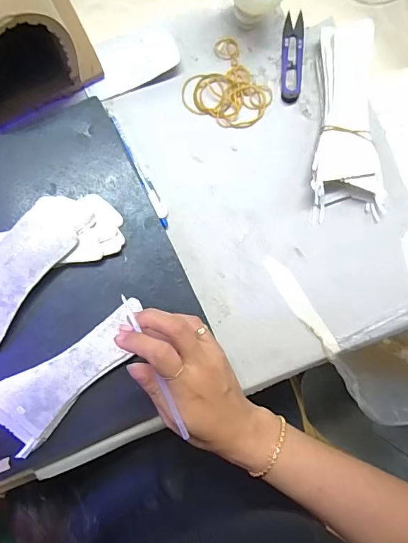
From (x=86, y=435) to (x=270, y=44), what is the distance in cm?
44.8

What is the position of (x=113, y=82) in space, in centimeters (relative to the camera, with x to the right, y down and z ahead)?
(-9.7, -19.7, 42.3)

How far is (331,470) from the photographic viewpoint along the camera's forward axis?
1.130 feet

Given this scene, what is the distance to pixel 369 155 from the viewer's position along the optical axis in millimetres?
431

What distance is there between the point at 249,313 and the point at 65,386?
7.55 inches

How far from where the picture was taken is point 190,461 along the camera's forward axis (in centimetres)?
41.5

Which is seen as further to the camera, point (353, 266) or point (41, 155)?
point (353, 266)

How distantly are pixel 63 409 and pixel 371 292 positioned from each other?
32.2 centimetres

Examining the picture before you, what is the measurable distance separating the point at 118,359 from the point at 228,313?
0.398 feet

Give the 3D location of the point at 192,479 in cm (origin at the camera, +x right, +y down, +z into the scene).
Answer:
(-1.4, 20.5, 39.8)

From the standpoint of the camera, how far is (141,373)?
0.309 meters

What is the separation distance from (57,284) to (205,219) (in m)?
0.163

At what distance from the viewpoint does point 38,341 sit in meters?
0.367

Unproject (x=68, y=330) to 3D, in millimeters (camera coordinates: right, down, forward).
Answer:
(-131, 56, 372)

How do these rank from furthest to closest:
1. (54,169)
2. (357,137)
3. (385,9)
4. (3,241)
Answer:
(385,9) > (357,137) > (54,169) > (3,241)

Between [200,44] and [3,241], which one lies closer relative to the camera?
[3,241]

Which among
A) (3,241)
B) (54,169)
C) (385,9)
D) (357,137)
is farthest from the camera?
(385,9)

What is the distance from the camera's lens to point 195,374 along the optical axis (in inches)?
12.36

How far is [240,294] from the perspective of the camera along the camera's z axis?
1.384 ft

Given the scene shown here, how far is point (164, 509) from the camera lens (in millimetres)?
361

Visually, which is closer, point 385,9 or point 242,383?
point 242,383

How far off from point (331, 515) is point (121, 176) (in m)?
0.343

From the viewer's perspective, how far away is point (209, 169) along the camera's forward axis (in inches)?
16.96
